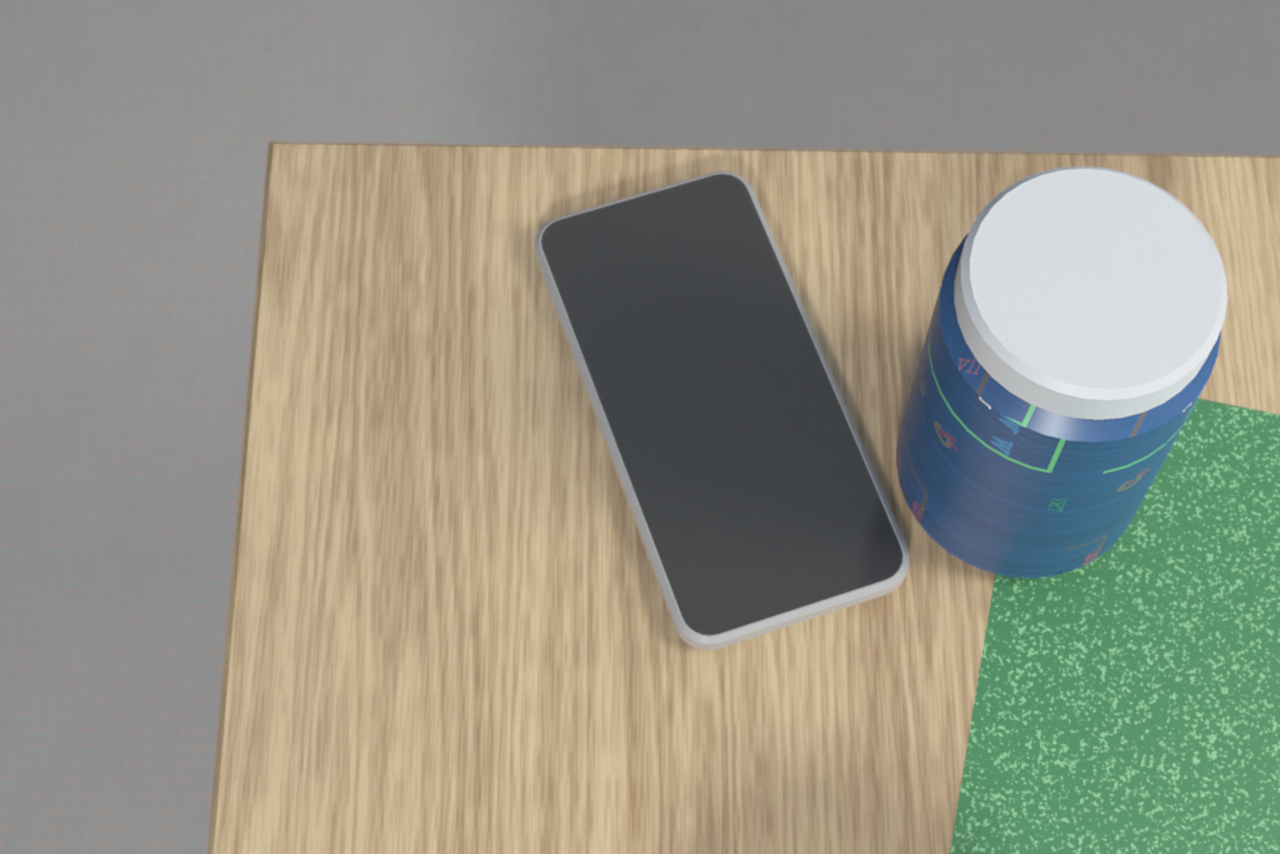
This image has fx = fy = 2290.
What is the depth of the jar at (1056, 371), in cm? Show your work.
Actual size ~ 7.0 cm
Endpoints: (935, 306), (1176, 437)
Apparent size = sqrt((1176 - 935)**2 + (437 - 306)**2) = 274 px
Depth = focal length * actual size / apparent size = 2290 * 7.0 / 274 = 58.5 cm
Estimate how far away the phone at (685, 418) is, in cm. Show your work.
Actual size ~ 7.1 cm
Endpoints: (607, 448), (828, 365)
Apparent size = sqrt((828 - 607)**2 + (448 - 365)**2) = 236 px
Depth = focal length * actual size / apparent size = 2290 * 7.1 / 236 = 68.9 cm
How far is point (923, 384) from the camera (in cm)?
61.9
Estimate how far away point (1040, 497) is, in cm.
60.7
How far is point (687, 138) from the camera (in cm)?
151.1
